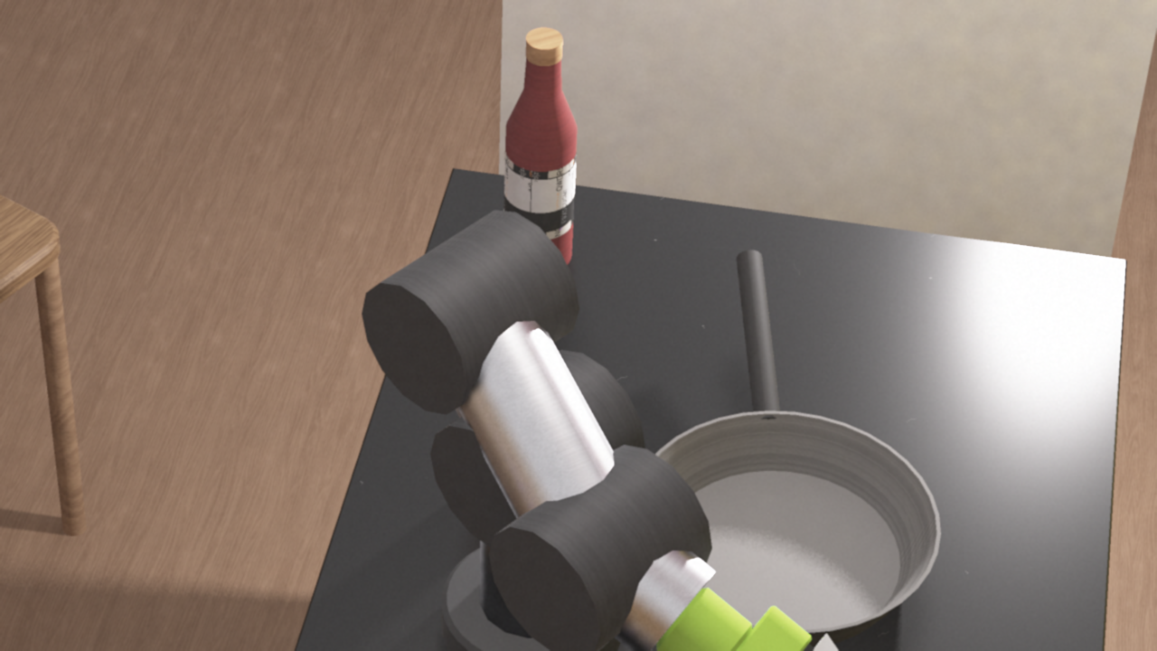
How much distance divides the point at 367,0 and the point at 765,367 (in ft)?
6.975

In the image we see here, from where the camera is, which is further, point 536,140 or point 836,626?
point 536,140

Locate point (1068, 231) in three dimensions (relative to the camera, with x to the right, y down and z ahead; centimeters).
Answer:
(48.9, -9.3, 300.8)

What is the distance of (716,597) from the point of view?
2.072 metres

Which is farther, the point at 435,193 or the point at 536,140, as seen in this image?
the point at 435,193

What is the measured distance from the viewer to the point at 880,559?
2358mm

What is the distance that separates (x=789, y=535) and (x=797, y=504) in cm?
3.5

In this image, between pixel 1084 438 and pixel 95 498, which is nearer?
pixel 1084 438

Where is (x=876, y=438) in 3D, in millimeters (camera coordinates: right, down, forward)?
(237, 90, 2400)

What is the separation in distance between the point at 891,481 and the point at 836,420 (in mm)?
68

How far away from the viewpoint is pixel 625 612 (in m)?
2.042

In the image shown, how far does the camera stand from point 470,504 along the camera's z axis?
2158mm

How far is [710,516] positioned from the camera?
2.386m

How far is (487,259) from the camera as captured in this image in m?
2.107

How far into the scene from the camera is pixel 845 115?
2.960m

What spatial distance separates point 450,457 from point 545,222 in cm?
45.9

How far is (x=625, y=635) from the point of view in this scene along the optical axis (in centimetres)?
205.8
